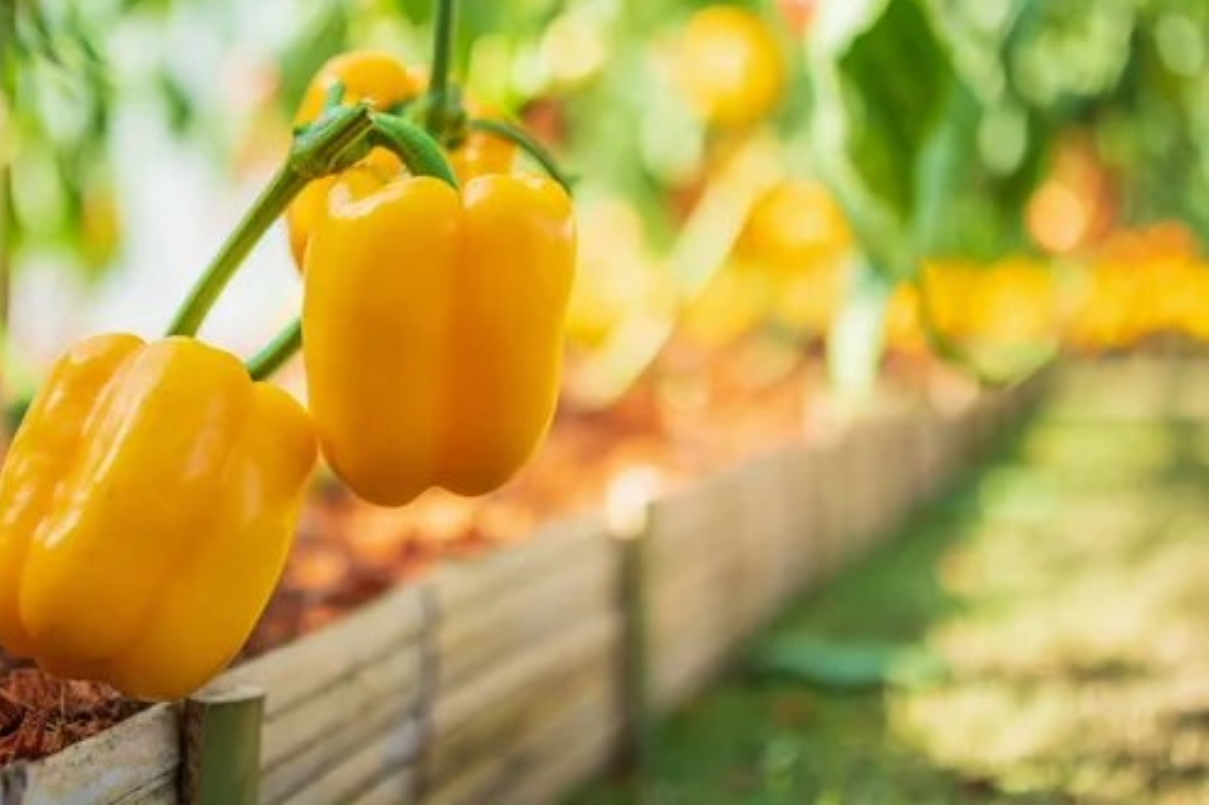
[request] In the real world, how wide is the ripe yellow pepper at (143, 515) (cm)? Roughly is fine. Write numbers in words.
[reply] Seven centimetres.
